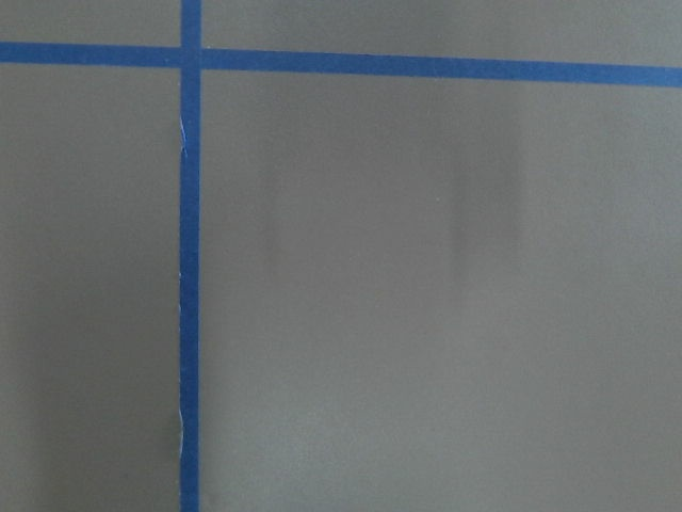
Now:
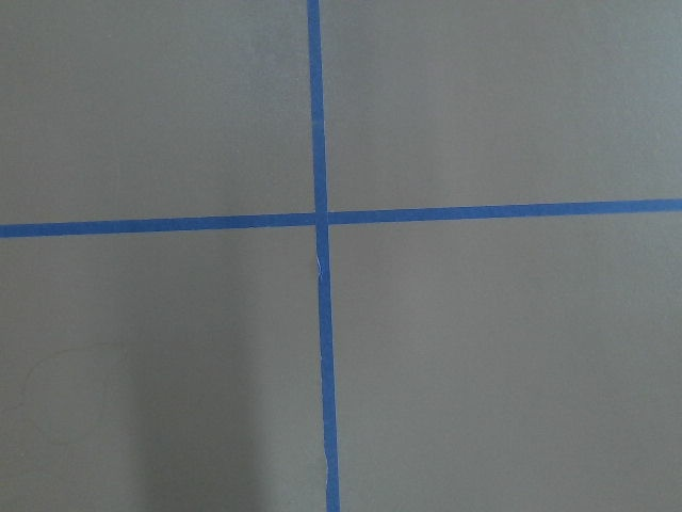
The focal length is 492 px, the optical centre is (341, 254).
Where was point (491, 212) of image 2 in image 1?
[462, 70]
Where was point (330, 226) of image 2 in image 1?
[204, 72]
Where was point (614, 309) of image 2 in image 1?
[628, 234]
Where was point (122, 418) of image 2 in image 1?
out of view
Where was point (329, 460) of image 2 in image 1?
[187, 420]
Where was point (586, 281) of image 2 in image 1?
[593, 188]
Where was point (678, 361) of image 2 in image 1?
out of view
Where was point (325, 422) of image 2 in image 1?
[183, 368]
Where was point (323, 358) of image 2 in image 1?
[183, 276]
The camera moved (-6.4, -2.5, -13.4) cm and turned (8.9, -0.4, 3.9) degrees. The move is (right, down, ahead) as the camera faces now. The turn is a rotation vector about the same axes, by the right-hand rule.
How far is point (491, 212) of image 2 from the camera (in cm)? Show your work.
Match in image 1: (462, 70)
Lens distortion: small
With the camera's turn undone = (462, 70) rotated by (-8.9, 0.4, -3.9) degrees = (450, 145)
Parallax in y = 145 - 212 = -67 px
Pixels from centre = 145 - 254 = -109 px
Depth = (focal length · move down - pixels from centre · move ahead) / parallax = (492 · (-2.5) - (-109) · (-13.4)) / (-67) = (-1230 - 1460.6) / (-67) = -2690.6 / (-67) = 40.2 cm
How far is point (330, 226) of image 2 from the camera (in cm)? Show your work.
Match in image 1: (204, 72)
Lens distortion: small
With the camera's turn undone = (204, 72) rotated by (-8.9, 0.4, -3.9) degrees = (204, 164)
Parallax in x = 204 - 330 = -126 px
Pixels from centre = 204 - 341 = -137 px
Depth = (focal length · move right - pixels from centre · move ahead) / parallax = (492 · (-6.4) - (-137) · (-13.4)) / (-126) = (-3148.8 - 1835.8) / (-126) = -4984.6 / (-126) = 39.6 cm
